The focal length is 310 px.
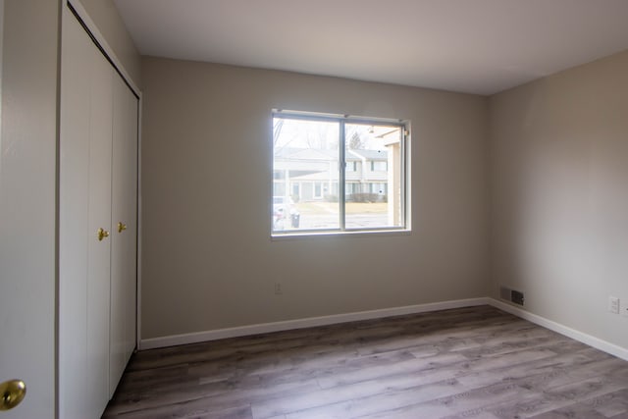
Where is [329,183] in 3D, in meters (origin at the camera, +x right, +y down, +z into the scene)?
(0.16, -0.27, 3.27)

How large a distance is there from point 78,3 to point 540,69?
3534 mm

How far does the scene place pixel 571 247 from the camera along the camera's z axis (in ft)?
9.48

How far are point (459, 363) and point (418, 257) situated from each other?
124 centimetres

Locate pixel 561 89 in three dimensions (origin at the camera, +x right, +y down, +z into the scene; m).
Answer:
(2.35, -1.14, 2.93)

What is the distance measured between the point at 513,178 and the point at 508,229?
577mm

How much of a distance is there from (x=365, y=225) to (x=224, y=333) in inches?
70.4

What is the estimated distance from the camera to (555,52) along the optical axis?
2557mm

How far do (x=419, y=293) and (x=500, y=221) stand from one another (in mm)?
1287

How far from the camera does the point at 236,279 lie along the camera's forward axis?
2.87m

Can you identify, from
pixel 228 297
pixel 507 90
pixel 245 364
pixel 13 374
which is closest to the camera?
pixel 13 374

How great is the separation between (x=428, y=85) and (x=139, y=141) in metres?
2.92

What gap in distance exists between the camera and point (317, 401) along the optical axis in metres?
1.97

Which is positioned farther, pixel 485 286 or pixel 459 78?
pixel 485 286

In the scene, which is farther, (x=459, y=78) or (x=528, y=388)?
(x=459, y=78)

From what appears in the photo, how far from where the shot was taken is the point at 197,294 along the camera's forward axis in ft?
9.07

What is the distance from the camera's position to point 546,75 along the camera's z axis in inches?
119

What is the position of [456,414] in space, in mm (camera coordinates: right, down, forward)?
(857, 1231, 1851)

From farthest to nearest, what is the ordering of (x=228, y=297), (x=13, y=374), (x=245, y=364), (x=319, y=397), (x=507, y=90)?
(x=507, y=90) → (x=228, y=297) → (x=245, y=364) → (x=319, y=397) → (x=13, y=374)

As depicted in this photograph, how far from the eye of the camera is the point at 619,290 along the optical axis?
2.55 m

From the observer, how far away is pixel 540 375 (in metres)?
2.26

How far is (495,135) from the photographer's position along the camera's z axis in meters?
3.65

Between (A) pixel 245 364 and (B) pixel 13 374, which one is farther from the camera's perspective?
(A) pixel 245 364
